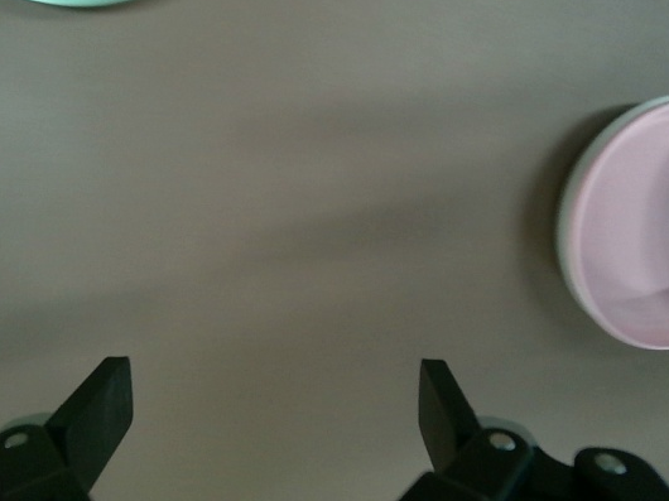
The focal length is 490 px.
How far in front of the end effector tip, along its axis, is the pink plate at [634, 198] in mm? A rough figure will do. Use a full sentence.
Ignoring sideways offset, the pink plate is ahead of the fingertips along the gripper's axis by 240 millimeters.
Figure out if the end effector must move up or down in its own image frame to point at the pink plate. Use a full sentence.
In the wrist camera image, pointing straight at the pink plate requires the gripper to move up.
The pink plate right of the gripper?
Yes.
